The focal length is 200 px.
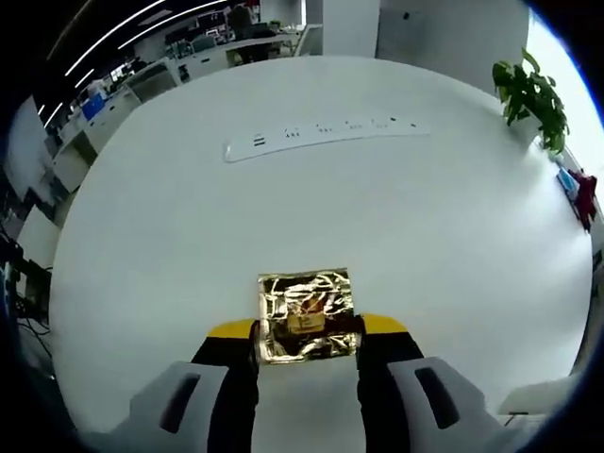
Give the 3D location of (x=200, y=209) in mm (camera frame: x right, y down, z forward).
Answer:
(-104, -17, 177)

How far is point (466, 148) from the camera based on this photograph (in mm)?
232

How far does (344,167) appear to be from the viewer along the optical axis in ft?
0.652

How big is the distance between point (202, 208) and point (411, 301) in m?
0.202

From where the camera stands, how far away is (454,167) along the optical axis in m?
0.204

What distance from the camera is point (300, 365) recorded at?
108 mm

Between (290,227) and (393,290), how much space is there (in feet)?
0.311

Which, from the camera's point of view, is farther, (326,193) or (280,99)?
(280,99)

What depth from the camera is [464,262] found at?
0.454 feet

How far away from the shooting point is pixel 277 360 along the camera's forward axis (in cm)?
10.8

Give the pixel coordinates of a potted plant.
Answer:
[533, 90]

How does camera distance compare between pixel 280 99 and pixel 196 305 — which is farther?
pixel 280 99

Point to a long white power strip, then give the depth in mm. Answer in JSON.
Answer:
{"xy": [321, 137], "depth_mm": 228}

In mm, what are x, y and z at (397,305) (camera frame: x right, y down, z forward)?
(66, 57, 127)

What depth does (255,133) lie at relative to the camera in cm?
23.9

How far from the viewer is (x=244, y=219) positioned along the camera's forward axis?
0.169 meters

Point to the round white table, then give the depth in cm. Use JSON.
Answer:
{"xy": [283, 208], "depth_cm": 17.4}

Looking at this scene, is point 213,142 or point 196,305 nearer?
point 196,305

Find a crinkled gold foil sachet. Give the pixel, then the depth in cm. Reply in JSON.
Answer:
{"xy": [305, 316], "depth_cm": 12.3}

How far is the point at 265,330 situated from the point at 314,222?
0.093 meters
